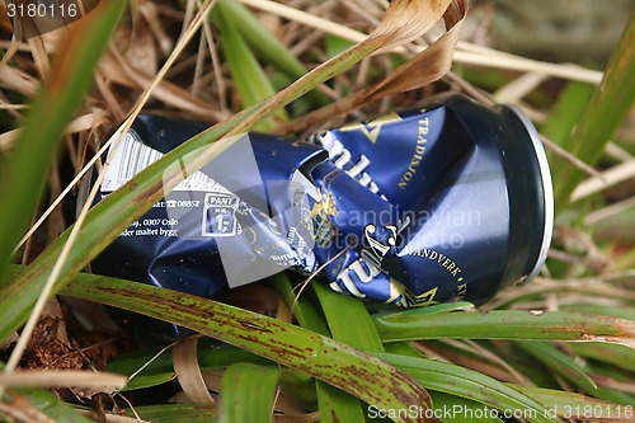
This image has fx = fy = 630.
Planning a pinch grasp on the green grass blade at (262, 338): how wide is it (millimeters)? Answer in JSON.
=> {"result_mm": 11}
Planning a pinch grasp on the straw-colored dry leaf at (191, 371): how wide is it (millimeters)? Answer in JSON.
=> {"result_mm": 8}
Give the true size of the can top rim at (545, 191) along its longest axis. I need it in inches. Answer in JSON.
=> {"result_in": 2}
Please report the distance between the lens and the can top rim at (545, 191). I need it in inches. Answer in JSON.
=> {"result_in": 8}
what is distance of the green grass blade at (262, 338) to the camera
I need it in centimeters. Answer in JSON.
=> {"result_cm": 18}
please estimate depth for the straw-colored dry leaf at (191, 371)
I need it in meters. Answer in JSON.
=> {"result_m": 0.20}
